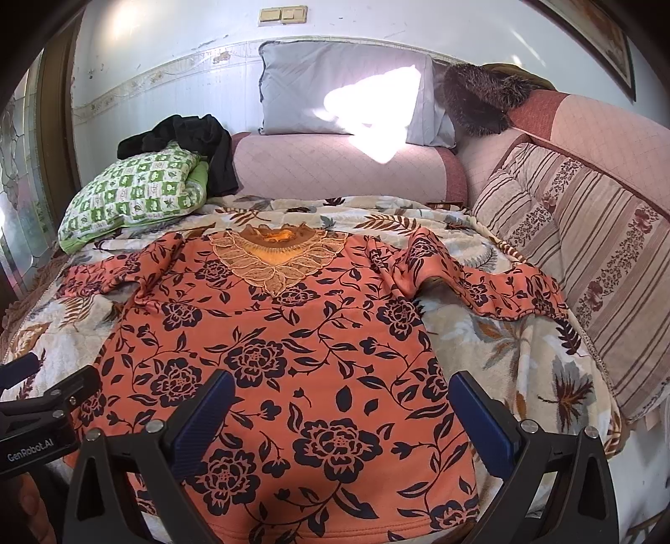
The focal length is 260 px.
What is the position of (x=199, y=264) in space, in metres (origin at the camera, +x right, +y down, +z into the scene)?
(-0.269, -0.053, 0.440)

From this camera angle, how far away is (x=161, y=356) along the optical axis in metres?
0.26

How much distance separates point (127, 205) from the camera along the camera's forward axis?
1.494ft

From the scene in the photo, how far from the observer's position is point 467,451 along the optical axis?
0.20m

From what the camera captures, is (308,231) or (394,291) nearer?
(394,291)

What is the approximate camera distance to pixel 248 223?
1.895 feet

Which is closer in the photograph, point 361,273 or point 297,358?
point 297,358

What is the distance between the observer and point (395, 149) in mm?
671

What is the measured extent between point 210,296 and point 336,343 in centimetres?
21.7

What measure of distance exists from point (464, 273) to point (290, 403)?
0.39 meters

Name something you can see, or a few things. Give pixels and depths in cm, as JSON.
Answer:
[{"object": "grey pillow", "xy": [348, 92], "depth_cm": 61.9}]

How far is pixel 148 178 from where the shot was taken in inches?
18.40

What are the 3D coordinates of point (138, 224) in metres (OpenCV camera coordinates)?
(-0.537, -0.179, 0.516)

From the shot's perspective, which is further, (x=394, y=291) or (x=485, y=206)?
(x=485, y=206)

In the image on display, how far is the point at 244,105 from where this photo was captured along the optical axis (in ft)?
2.34

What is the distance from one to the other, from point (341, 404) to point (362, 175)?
601mm

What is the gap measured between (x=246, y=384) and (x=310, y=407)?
76 millimetres

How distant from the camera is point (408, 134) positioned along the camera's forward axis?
68.8 centimetres
